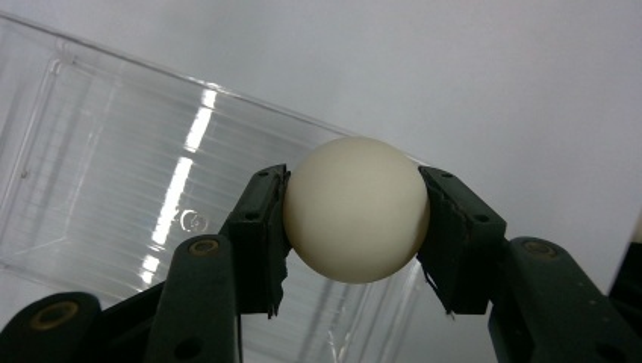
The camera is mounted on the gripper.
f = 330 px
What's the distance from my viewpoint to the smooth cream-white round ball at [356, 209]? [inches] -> I'd estimate 3 inches.
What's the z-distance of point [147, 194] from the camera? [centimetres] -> 22 centimetres or so.
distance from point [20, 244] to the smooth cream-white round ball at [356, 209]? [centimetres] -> It comes to 26 centimetres.
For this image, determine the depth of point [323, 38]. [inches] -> About 9 inches.
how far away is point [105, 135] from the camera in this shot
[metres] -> 0.22 metres or so.
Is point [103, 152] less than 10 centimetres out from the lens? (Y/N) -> N
